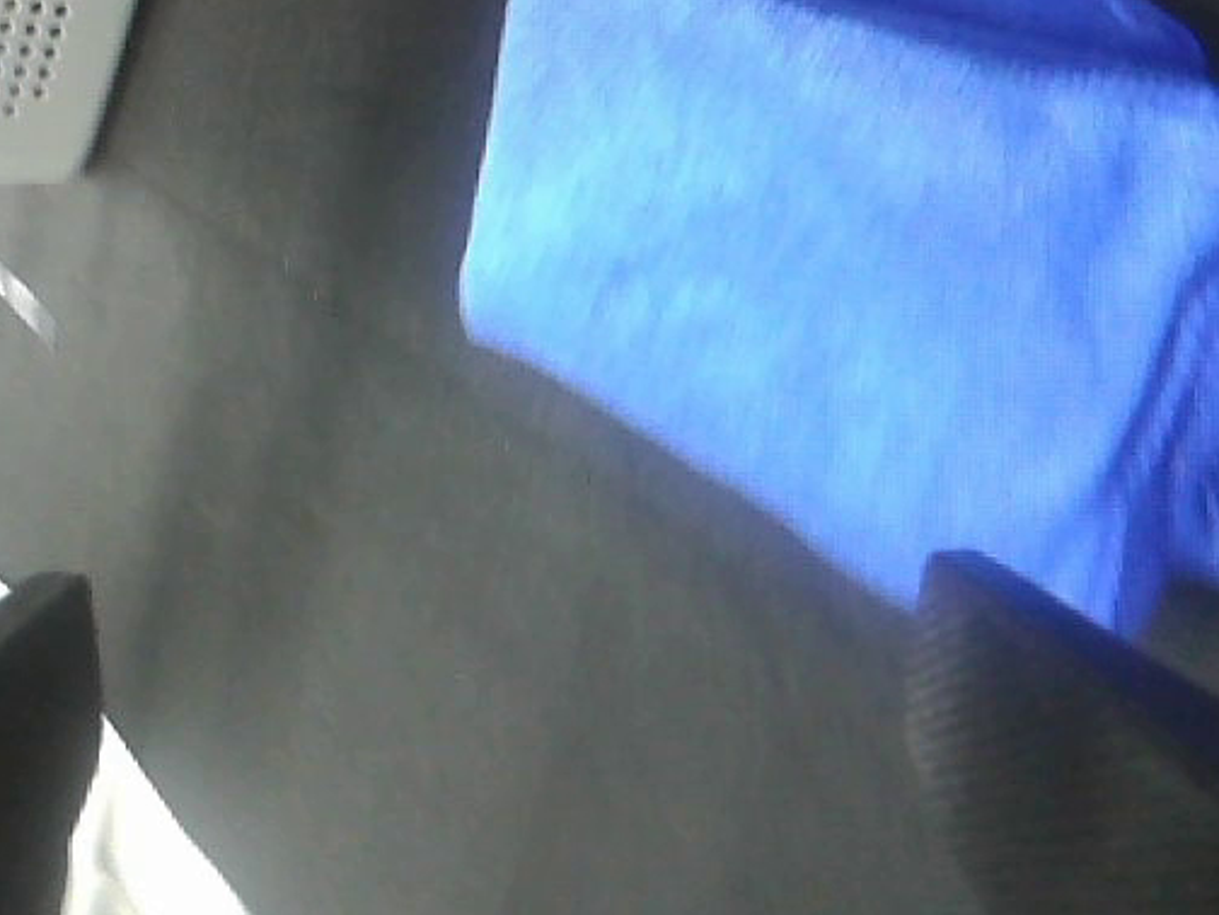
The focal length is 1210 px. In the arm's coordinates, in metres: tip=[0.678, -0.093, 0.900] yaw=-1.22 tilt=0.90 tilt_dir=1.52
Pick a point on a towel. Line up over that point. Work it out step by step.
Towel: at (876, 206)
Spot straight below the gripper: (1024, 503)
Gap right in the picture ≈ -0.027 m
Gap up in the picture ≈ 0.049 m
Picture right, in the arm's axes = (cos(yaw), sin(yaw)) = (cos(-1.22), sin(-1.22)) = (0.344, -0.939)
Picture up, in the arm's axes = (-sin(yaw), cos(yaw)) = (0.939, 0.344)
Move = gap right * picture right + gap up * picture up = -0.027 * (0.344, -0.939) + 0.049 * (0.939, 0.344) = (0.037, 0.042) m
New position = tip + move = (0.678, -0.093) + (0.037, 0.042) = (0.715, -0.051) m
Length of the move = sqrt(0.037^2 + 0.042^2) = 0.056 m
Already lined up (within 0.02 m)? 0.056 >= 0.02, so no
